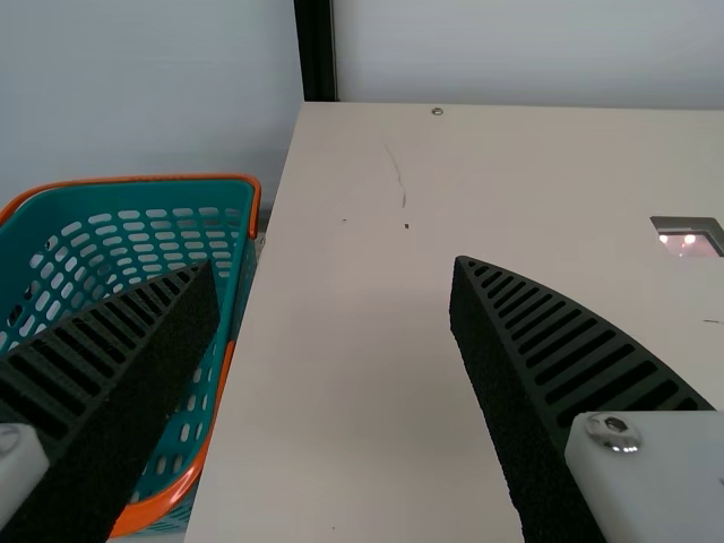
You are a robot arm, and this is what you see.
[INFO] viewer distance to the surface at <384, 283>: 0.367 meters
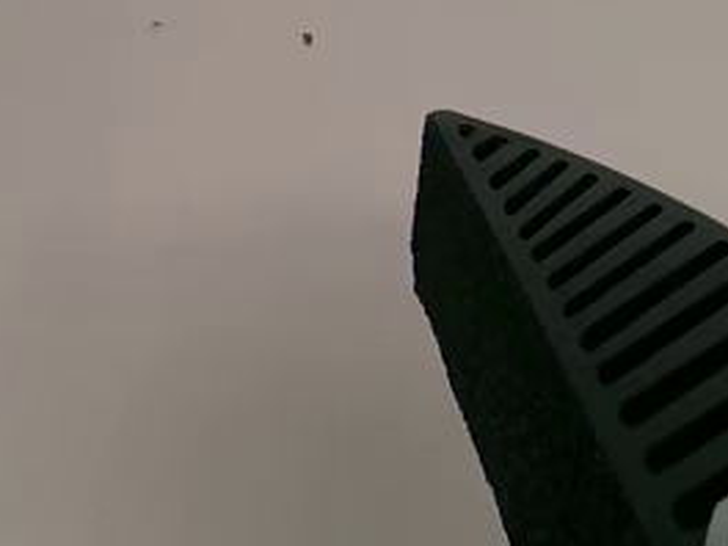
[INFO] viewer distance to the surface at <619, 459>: 0.087 meters
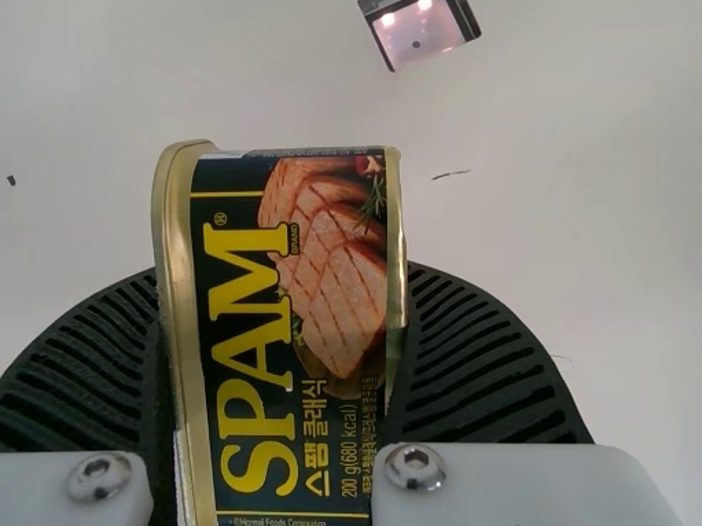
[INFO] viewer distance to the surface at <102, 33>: 0.319 meters
